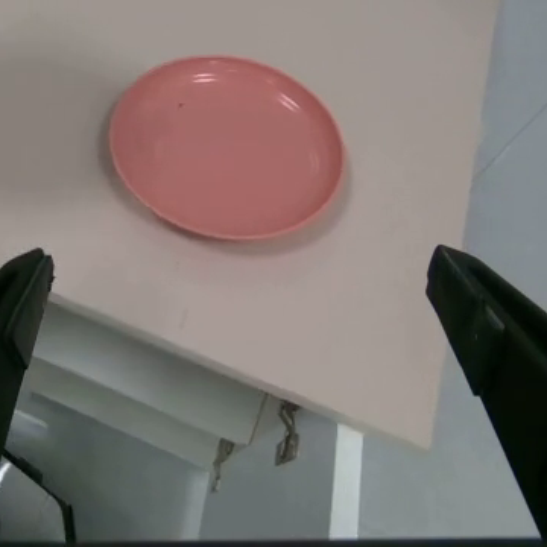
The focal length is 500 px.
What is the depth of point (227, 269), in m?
0.323
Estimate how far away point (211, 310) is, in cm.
31.1
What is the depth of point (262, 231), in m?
0.331
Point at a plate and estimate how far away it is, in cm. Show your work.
Pixel: (225, 145)
Edges: (110, 148), (344, 148)
Span in pixels = 344 − 110 = 234 px
Actual span ≈ 16.6 cm
Depth = focal length × actual span ÷ span in pixels = 500 × 16.6 ÷ 234 = 35.5 cm
